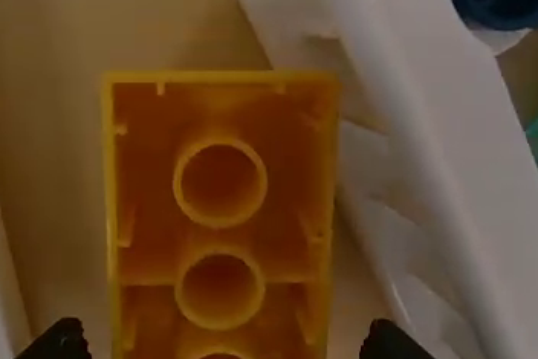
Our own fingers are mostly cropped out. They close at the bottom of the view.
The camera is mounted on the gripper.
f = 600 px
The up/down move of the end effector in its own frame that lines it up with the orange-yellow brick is 1.4 centimeters up.
